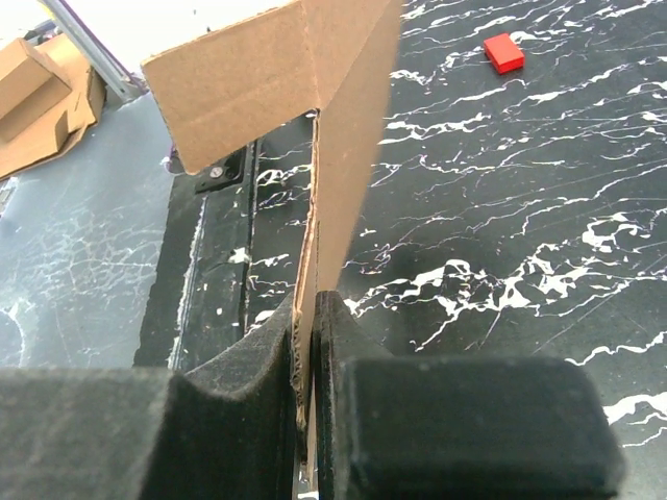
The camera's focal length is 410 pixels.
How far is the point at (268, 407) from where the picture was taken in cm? 6.9
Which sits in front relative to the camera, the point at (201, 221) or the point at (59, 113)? point at (201, 221)
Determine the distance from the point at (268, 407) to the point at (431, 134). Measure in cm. 44.1
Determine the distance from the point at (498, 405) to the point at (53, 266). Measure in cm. 67.5
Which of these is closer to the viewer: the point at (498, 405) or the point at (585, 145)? point at (498, 405)
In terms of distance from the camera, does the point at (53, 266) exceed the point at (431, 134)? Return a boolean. True
